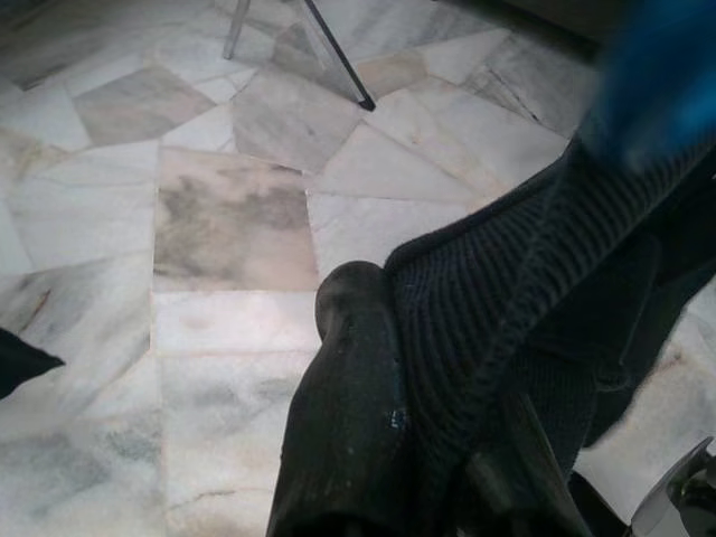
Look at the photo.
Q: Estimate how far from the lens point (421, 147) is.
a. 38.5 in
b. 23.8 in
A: a
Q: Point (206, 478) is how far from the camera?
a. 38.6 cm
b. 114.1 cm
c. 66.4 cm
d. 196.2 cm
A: c
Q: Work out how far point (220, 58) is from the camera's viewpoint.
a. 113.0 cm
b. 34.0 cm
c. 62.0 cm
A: a
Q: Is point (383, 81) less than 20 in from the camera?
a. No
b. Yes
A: a
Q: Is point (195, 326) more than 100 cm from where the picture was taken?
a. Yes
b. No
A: b
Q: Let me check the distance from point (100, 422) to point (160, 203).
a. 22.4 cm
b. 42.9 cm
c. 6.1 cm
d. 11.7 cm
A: b
